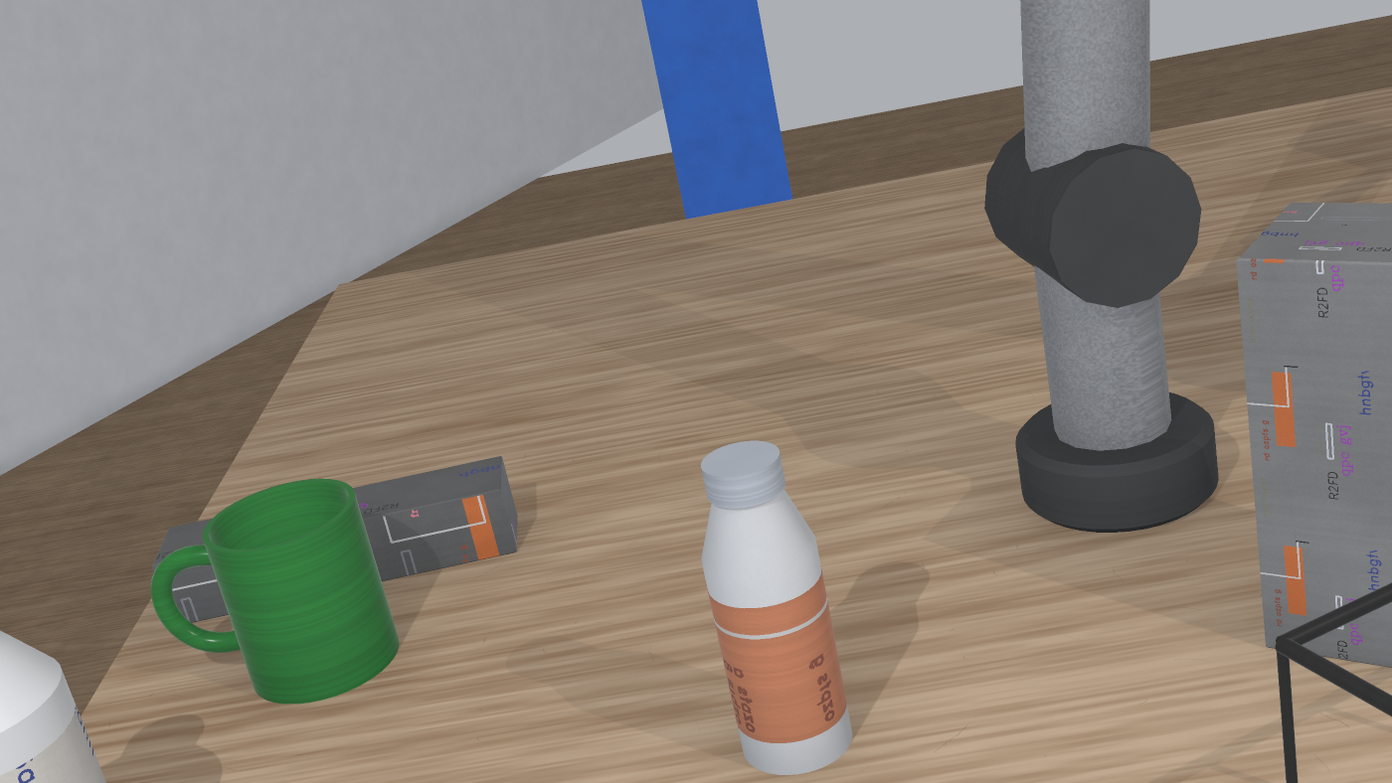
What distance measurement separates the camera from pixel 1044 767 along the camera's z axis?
2.086 feet

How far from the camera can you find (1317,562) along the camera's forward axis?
0.649m

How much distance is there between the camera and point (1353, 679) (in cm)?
43.3

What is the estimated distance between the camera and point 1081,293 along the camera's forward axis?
74.0 cm

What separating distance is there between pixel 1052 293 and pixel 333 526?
0.342 meters

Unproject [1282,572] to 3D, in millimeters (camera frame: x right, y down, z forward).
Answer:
(228, 71, 660)

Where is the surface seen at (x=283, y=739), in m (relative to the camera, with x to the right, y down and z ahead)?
(-0.184, 0.156, 0.760)

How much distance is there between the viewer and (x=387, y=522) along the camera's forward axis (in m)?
0.873

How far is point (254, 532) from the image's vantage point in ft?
2.683

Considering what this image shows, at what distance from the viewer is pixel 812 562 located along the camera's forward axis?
0.640 metres

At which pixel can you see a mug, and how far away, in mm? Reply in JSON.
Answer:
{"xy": [290, 591], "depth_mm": 764}

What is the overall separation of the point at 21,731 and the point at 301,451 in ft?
1.592

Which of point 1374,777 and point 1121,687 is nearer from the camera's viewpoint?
point 1374,777

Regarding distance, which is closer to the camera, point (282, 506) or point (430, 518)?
point (282, 506)

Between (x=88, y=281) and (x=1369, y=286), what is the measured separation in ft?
11.803

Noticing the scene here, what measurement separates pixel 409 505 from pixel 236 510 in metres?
0.098

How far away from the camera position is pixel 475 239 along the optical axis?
4627 millimetres

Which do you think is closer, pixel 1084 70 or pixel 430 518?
pixel 1084 70
